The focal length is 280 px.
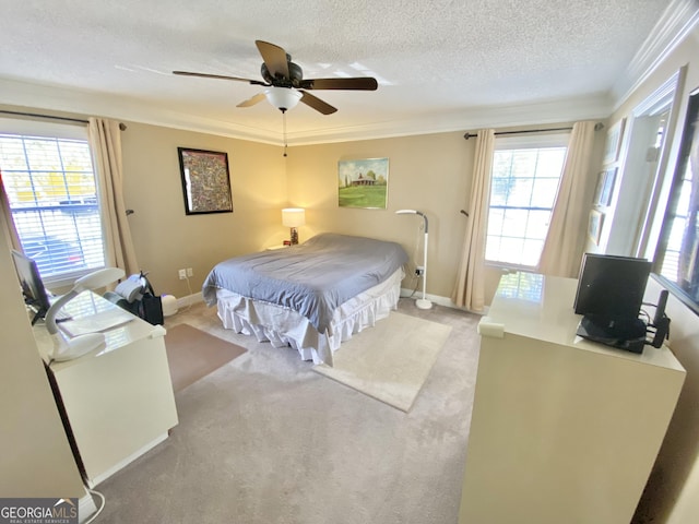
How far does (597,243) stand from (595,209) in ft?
1.66

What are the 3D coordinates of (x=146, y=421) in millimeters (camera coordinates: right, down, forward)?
(-1179, 931, 1642)

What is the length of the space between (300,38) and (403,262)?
2.71 meters

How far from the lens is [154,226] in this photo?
331 cm

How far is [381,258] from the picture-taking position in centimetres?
338

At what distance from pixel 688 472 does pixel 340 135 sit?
427 cm

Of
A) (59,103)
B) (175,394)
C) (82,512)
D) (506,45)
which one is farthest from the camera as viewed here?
(59,103)

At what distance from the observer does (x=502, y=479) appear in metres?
1.09

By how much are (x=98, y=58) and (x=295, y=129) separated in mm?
2478

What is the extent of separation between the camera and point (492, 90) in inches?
98.5

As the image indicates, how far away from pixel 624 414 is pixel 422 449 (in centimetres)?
114

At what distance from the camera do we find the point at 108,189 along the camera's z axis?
285cm

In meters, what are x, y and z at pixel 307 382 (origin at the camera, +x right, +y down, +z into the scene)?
(-0.34, 0.98, 2.29)

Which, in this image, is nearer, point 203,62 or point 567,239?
point 203,62

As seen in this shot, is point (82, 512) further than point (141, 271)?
No

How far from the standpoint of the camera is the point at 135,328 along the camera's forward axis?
167 centimetres

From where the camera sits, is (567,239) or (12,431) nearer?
(12,431)

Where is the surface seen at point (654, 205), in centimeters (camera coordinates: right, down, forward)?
(143, -26, 132)

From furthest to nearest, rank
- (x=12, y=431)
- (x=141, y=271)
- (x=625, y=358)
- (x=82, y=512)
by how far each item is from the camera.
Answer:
(x=141, y=271) → (x=82, y=512) → (x=12, y=431) → (x=625, y=358)

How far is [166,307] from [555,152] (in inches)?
181

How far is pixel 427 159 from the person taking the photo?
3.60 metres

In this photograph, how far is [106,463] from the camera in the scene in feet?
4.93

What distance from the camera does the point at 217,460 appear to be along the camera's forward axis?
1631 mm
